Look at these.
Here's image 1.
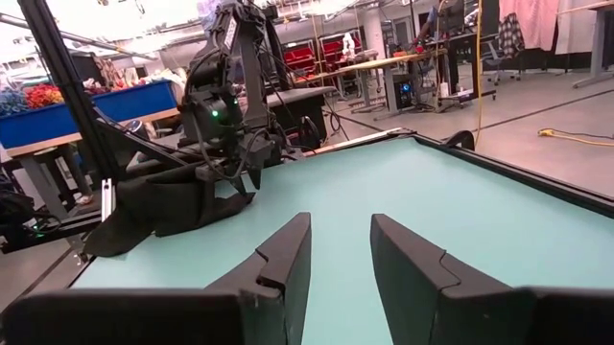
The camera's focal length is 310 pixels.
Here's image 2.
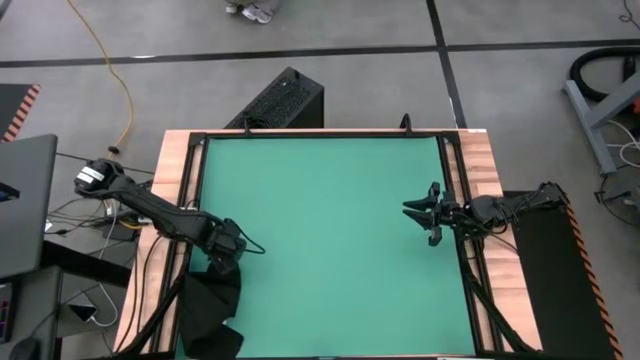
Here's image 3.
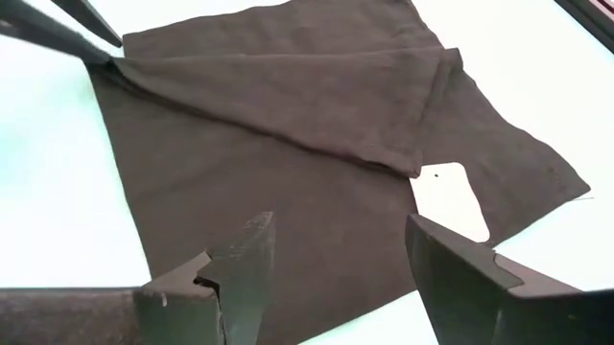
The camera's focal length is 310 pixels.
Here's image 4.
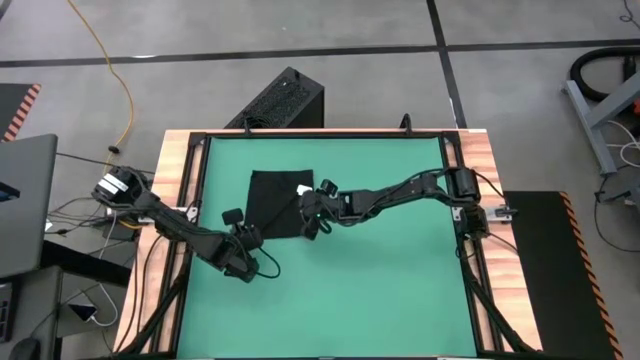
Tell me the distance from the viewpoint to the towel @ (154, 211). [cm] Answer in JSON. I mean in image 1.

{"answer_cm": 58.7}

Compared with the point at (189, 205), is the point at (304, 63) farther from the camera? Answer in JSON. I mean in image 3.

{"answer": true}

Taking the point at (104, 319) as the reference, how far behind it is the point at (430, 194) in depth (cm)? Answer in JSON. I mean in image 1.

{"answer_cm": 47.0}

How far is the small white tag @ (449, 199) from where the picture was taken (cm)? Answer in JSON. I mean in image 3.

{"answer_cm": 18.9}

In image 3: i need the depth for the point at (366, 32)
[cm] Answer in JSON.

{"answer_cm": 25.7}

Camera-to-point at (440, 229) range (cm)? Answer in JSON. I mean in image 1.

{"answer_cm": 40.3}

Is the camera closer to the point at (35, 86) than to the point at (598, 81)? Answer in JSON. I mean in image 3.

{"answer": true}

